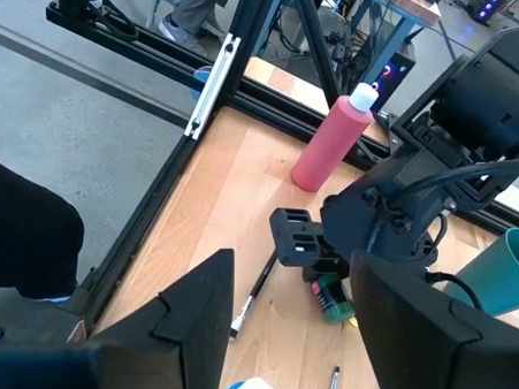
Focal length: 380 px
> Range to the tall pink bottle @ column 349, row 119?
44.4 centimeters
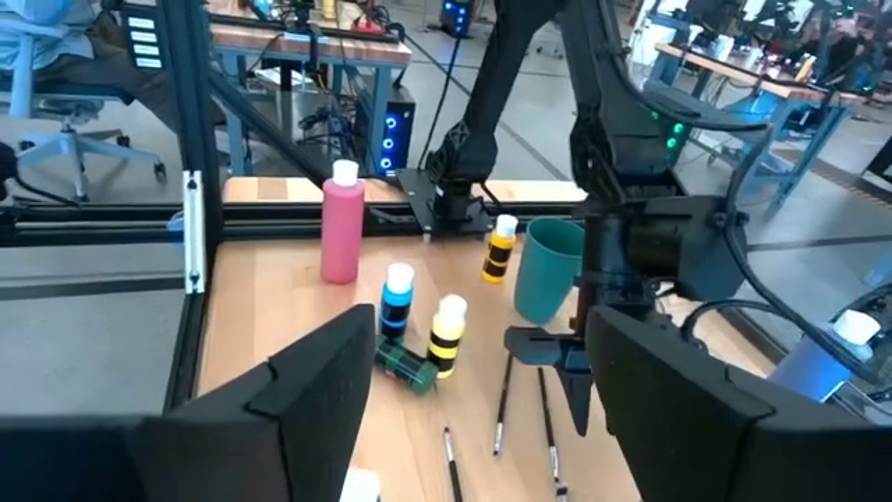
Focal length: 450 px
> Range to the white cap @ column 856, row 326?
43.8 centimeters
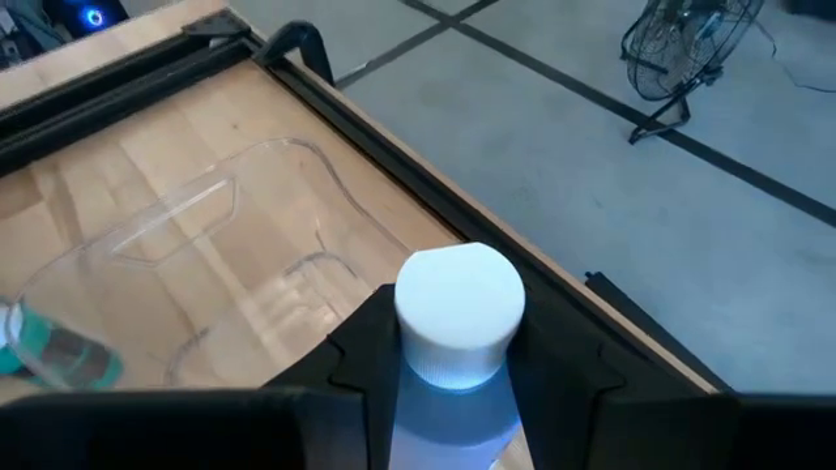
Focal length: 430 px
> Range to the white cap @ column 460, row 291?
8.8 centimeters
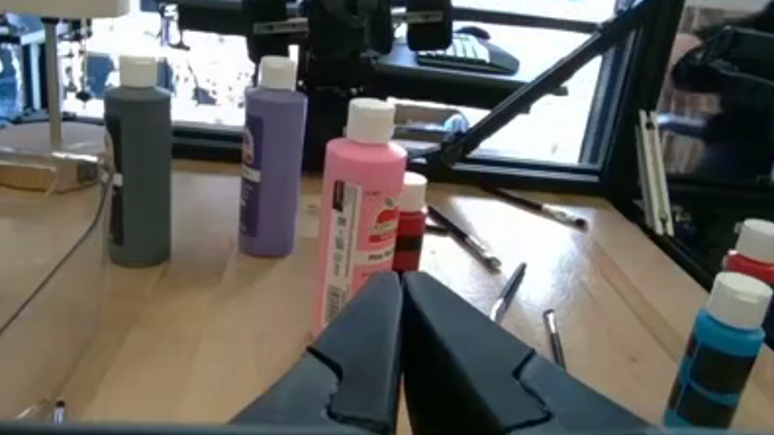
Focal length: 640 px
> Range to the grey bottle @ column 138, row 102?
45.6 centimeters
